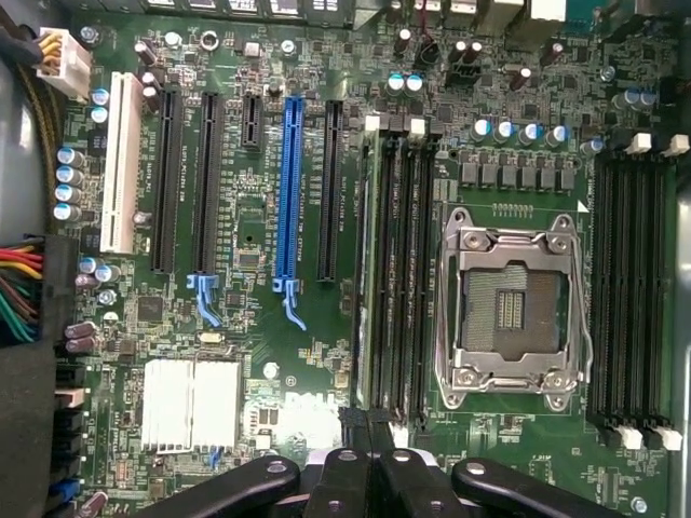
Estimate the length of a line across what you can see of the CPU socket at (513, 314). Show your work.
Actual size ≈ 8.4 cm
Endpoints: (512, 392), (516, 230)
Apparent size = √((516 - 512)² + (392 - 230)²) = 162 px
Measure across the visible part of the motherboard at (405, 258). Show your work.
Actual size ≈ 30.6 cm
Endpoints: (81, 258), (672, 259)
Apparent size = √((672 - 81)² + (259 - 258)²) = 591 px
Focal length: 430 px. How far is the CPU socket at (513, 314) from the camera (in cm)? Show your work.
Distance = focal length × actual size / apparent size = 430 × 8.4 / 162 = 22.3 cm
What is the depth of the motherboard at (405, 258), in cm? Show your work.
Distance = focal length × actual size / apparent size = 430 × 30.6 / 591 = 22.3 cm
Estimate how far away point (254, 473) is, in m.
0.088
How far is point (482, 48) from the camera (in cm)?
22.6
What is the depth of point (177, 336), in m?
0.214
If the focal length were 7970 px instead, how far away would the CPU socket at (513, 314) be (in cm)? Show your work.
Distance = focal length × actual size / apparent size = 7970 × 8.4 / 162 = 413.3 cm
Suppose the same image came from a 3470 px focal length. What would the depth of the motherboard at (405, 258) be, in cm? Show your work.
Distance = focal length × actual size / apparent size = 3470 × 30.6 / 591 = 179.7 cm
